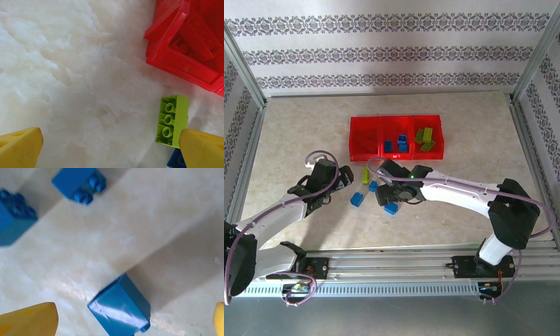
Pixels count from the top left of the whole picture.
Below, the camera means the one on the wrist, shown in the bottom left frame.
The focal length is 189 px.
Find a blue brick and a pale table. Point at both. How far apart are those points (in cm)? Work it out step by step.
Blue brick: at (119, 314), depth ≈ 13.7 cm
Pale table: at (211, 196), depth ≈ 15.8 cm
Offset in the image plane ≈ 11.9 cm
Depth offset = 15.8 − 13.7 = 2.1 cm
Distance = √(offset in the image plane² + depth offset²) = √(11.9² + 2.1²) = 12.1 cm
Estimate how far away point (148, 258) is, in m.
0.166
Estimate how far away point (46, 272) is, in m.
0.175
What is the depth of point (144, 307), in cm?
15.0
